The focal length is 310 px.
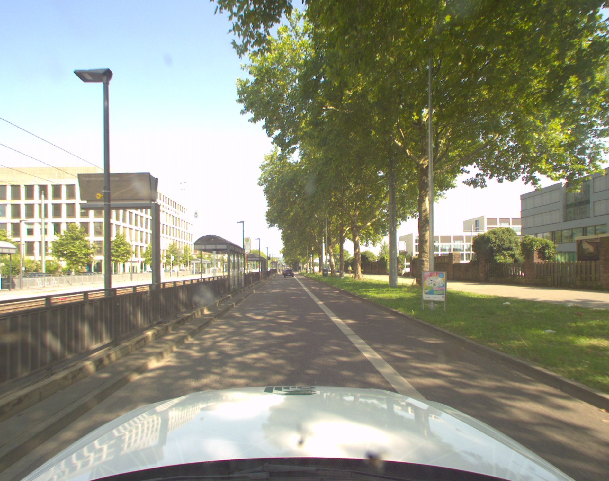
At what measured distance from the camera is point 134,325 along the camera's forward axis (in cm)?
554

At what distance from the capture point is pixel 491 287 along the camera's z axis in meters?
19.2

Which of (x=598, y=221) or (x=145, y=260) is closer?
(x=598, y=221)

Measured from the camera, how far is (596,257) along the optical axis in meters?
17.7

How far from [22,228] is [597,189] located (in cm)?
10277

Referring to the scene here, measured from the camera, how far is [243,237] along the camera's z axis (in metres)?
22.2

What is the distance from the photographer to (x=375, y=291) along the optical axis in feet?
56.8

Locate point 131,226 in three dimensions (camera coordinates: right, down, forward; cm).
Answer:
(-4012, -323, 6981)

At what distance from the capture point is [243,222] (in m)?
22.2

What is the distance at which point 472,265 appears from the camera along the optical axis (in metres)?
26.7

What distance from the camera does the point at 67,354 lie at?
12.4 ft

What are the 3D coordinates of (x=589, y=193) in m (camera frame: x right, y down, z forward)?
(46.71, -7.42, 55.41)

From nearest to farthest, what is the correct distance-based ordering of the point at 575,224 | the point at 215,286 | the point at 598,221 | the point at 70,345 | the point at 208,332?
1. the point at 70,345
2. the point at 208,332
3. the point at 215,286
4. the point at 598,221
5. the point at 575,224

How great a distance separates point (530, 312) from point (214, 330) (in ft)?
28.1

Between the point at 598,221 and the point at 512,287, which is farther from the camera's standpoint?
the point at 598,221

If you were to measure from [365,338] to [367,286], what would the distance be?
587 inches

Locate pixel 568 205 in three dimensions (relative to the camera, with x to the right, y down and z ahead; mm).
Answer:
(46211, -5863, 58858)

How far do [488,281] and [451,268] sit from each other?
18.3ft

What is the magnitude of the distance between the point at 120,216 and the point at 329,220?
50029 mm

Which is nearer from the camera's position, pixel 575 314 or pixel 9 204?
pixel 575 314

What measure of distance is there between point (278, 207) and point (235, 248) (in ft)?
37.5

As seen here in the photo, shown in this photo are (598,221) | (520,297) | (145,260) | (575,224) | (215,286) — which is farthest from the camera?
(145,260)

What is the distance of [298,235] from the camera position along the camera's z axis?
4811cm
